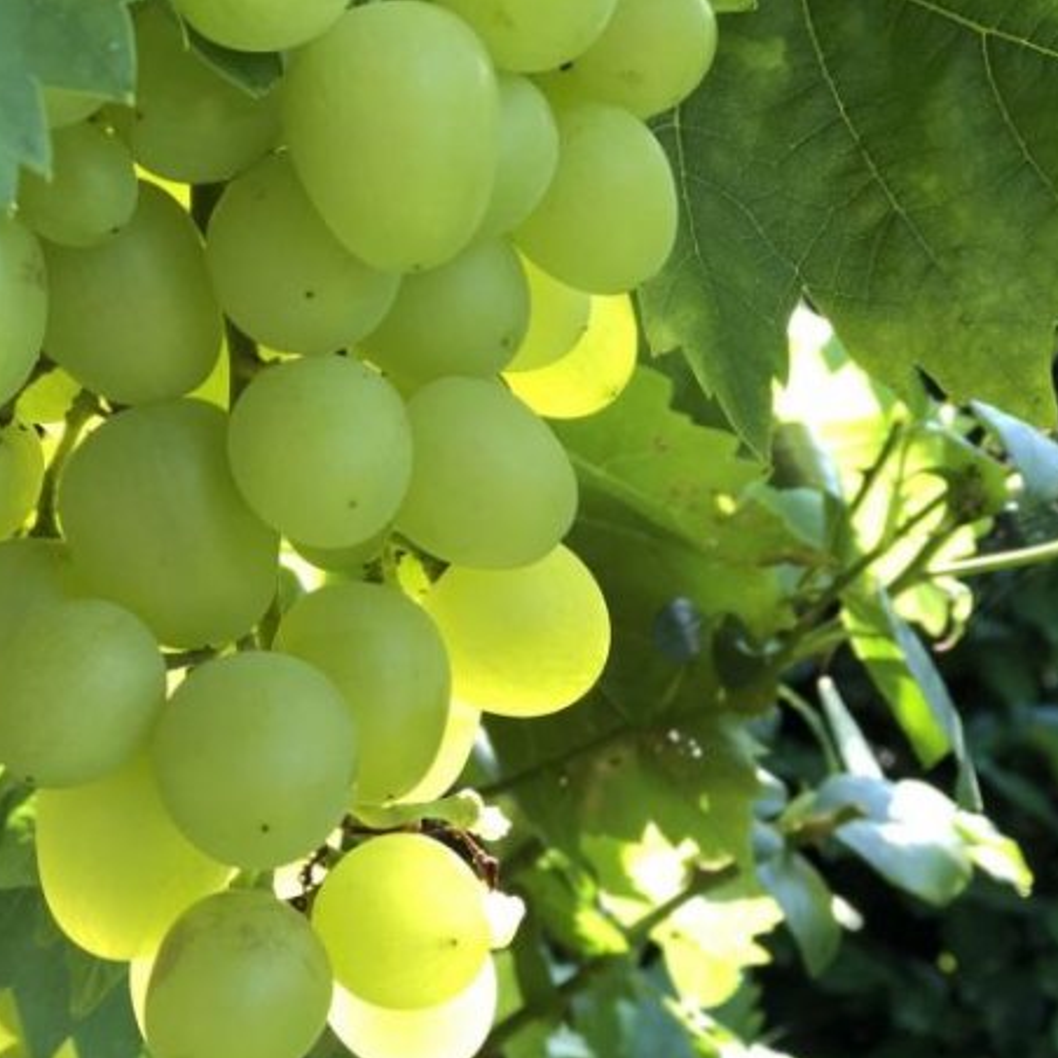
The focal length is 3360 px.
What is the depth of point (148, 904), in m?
0.31
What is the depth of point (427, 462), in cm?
30.9
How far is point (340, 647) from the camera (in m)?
0.30
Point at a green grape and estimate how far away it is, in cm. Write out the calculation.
Location: (396, 132)
Opposite edges: (380, 3), (410, 270)
Size in the image = √((410 - 380)² + (270 - 3)²) = 269 px
Actual size ≈ 2.3 cm
Distance = focal length · actual size / size in the image = 3360 · 2.3 / 269 = 28.7 cm
